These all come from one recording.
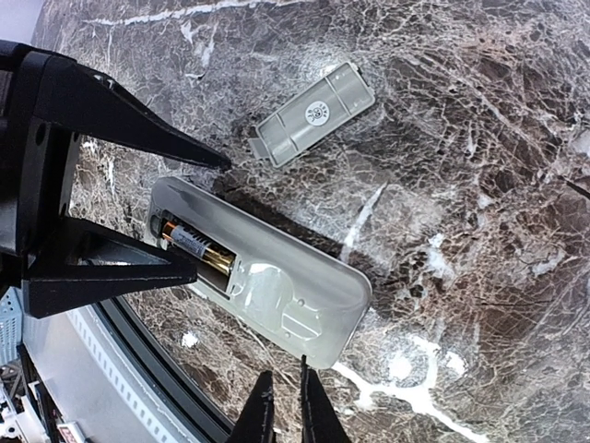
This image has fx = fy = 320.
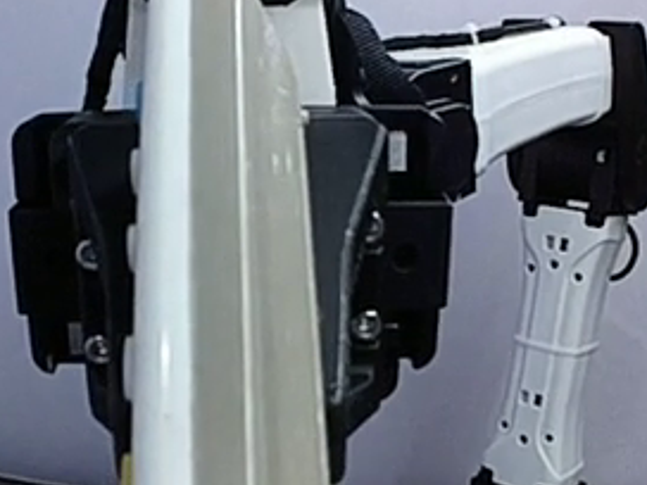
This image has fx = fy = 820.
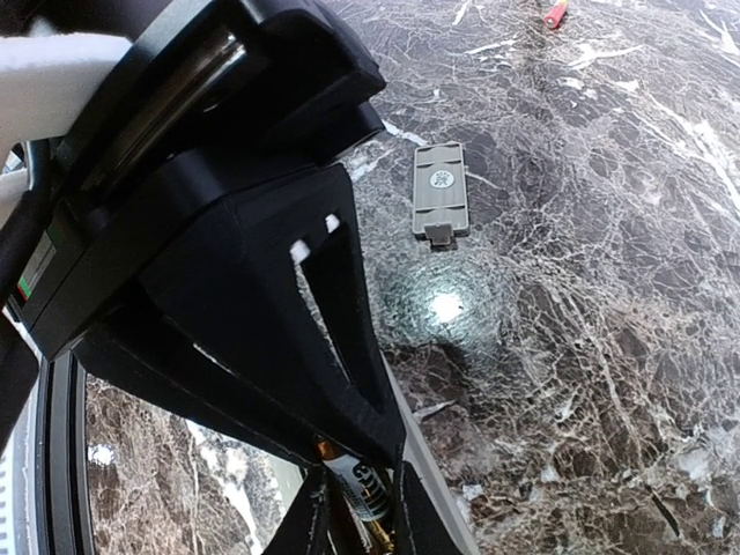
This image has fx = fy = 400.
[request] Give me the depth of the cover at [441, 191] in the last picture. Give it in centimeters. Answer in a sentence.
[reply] In camera coordinates, the cover at [441, 191] in the last picture has a depth of 17.2 centimeters.
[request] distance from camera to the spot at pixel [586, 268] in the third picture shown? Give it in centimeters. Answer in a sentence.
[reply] Looking through the camera, the spot at pixel [586, 268] in the third picture shown is about 13.3 centimeters away.
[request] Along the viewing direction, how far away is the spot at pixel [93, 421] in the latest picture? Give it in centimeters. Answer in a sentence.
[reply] The range from the camera to the spot at pixel [93, 421] in the latest picture is 17.1 centimeters.
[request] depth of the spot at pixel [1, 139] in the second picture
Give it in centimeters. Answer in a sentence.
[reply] The spot at pixel [1, 139] in the second picture lies at roughly 80.2 centimeters from the camera.
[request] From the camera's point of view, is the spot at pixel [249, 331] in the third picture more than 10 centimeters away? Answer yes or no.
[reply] No.
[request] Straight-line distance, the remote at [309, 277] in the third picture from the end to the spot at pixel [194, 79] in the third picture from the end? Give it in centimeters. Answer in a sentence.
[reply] A straight line from the remote at [309, 277] in the third picture from the end to the spot at pixel [194, 79] in the third picture from the end would be 13.2 centimeters long.
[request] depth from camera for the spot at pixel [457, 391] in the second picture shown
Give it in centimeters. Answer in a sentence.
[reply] The camera depth at the spot at pixel [457, 391] in the second picture shown is 79.9 centimeters.
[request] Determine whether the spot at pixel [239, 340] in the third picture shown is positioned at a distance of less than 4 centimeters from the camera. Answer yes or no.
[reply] No.
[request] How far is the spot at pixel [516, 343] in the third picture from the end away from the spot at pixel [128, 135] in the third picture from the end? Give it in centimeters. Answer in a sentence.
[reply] distance from the spot at pixel [516, 343] in the third picture from the end to the spot at pixel [128, 135] in the third picture from the end is roughly 16.9 centimeters
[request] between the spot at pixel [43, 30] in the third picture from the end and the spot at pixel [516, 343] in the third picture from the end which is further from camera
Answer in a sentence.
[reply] In terms of distance to the camera, between the spot at pixel [43, 30] in the third picture from the end and the spot at pixel [516, 343] in the third picture from the end the larger belongs to the spot at pixel [43, 30] in the third picture from the end.
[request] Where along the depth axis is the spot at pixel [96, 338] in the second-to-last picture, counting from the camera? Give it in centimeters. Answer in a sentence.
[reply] The range from the camera to the spot at pixel [96, 338] in the second-to-last picture is 17.7 centimeters.
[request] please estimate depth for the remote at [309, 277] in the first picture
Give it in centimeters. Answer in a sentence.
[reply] The distance from the camera to the remote at [309, 277] in the first picture is 12.2 centimeters.
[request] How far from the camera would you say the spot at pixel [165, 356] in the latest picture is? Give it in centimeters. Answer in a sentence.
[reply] The distance between the lens and the spot at pixel [165, 356] in the latest picture is 7.3 centimeters.
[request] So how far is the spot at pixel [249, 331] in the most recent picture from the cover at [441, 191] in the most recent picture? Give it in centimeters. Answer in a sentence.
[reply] From the spot at pixel [249, 331] in the most recent picture to the cover at [441, 191] in the most recent picture it is 13.3 centimeters.
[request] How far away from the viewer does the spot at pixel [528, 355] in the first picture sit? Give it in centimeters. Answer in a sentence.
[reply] The z-distance from the camera to the spot at pixel [528, 355] in the first picture is 9.8 centimeters.
